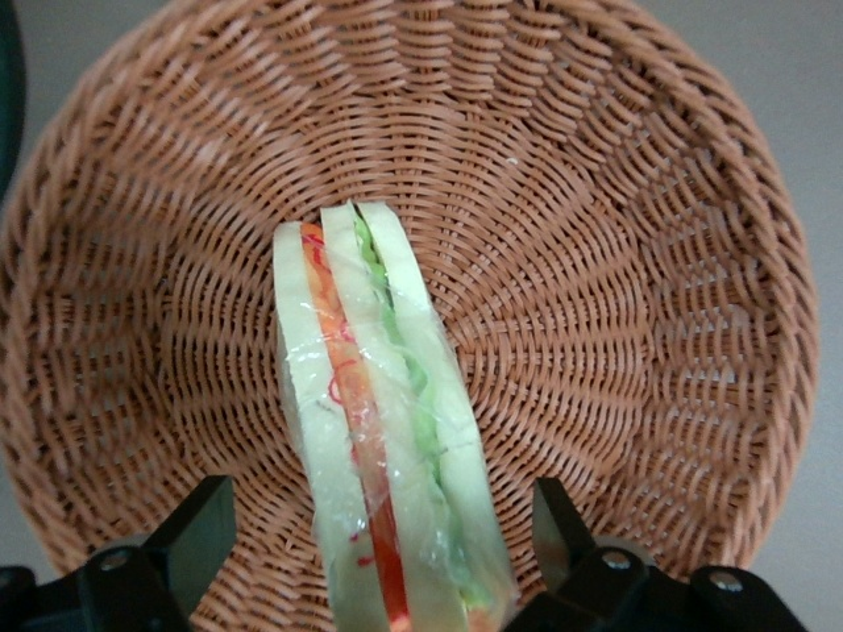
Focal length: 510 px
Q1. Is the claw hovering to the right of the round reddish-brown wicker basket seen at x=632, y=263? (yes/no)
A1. no

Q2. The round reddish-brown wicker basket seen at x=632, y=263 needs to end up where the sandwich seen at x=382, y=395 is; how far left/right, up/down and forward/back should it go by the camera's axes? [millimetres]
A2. 102 left / 46 down / 77 back

